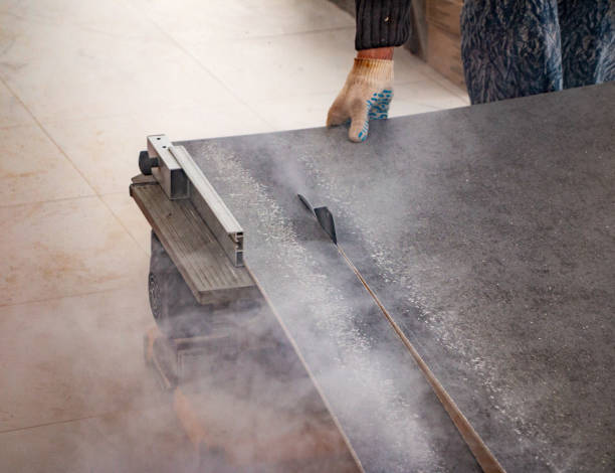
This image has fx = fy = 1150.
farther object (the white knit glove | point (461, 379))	the white knit glove
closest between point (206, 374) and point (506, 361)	point (506, 361)
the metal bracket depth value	2.01 meters
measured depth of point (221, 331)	1.99 meters
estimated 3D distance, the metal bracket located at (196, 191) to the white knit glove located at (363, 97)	0.41 meters
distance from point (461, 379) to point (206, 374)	0.56 meters
